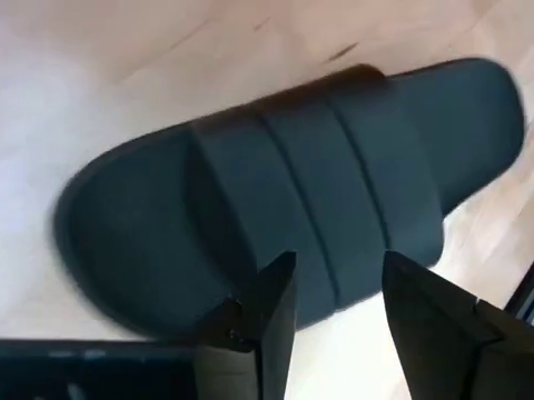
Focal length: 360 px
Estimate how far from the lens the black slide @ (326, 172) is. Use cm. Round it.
around 13 cm

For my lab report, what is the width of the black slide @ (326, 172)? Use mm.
around 92 mm

